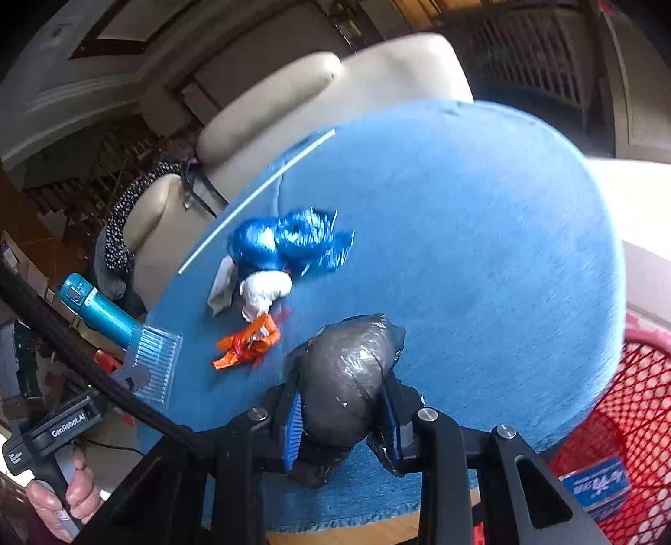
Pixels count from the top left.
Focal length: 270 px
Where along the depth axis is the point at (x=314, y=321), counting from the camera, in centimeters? 23.7
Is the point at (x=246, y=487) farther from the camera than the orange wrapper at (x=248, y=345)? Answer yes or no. no
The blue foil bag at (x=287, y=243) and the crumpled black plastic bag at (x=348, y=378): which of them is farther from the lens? blue foil bag
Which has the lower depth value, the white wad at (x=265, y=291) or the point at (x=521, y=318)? point at (x=521, y=318)
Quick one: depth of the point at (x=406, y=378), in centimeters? 15.8
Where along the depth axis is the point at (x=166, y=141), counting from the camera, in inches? 103.3
